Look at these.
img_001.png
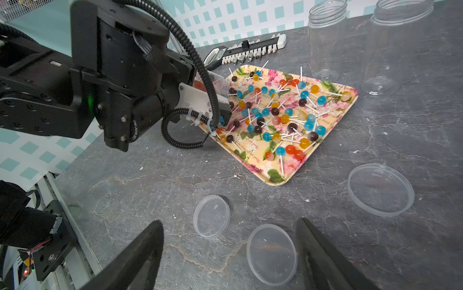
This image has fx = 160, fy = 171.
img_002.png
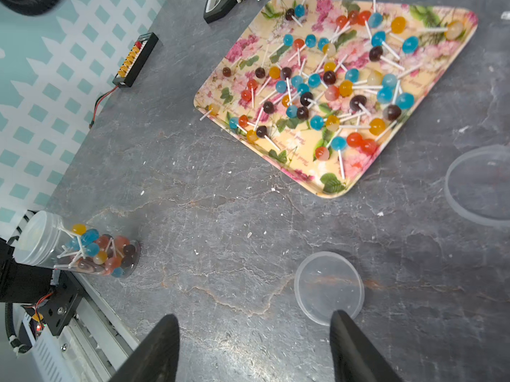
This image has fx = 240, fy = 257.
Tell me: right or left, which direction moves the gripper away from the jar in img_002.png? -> right
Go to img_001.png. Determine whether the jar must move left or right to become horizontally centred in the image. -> left
